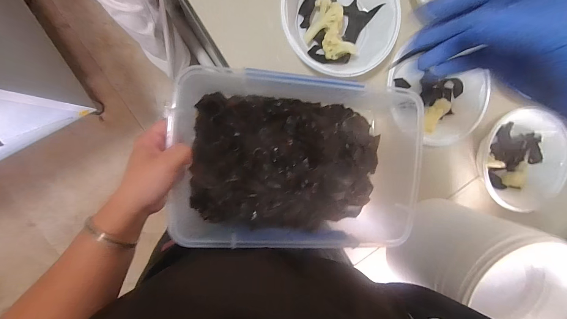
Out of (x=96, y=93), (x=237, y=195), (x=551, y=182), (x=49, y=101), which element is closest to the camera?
(x=237, y=195)

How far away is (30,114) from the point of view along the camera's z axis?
760 millimetres

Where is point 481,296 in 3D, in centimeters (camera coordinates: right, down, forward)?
(27.1, 18.8, 34.6)

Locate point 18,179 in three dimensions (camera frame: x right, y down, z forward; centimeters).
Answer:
(-109.6, 8.4, 104.2)

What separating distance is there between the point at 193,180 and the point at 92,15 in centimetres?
107.5

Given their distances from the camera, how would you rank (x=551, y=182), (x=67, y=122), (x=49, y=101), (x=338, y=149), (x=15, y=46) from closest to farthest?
(x=338, y=149), (x=551, y=182), (x=15, y=46), (x=49, y=101), (x=67, y=122)

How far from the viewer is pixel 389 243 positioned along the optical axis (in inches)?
13.41

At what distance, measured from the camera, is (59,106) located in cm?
80.3

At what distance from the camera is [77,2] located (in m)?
0.960

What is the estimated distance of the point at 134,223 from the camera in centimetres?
25.6

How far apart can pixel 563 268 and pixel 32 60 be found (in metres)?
1.217

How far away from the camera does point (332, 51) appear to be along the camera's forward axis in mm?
369

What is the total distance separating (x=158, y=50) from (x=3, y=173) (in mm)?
828

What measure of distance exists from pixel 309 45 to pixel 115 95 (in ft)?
3.490

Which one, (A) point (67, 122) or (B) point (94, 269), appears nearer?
(B) point (94, 269)

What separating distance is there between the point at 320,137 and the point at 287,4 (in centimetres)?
18.6

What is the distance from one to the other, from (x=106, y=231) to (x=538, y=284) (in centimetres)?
49.2

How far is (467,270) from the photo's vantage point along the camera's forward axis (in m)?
0.265

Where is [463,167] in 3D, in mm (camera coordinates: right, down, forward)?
(319, 14, 448)

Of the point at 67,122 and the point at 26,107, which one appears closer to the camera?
the point at 26,107

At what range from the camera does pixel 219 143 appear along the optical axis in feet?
1.094

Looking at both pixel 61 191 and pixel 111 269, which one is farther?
pixel 61 191

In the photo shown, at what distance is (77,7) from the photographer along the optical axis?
3.170ft
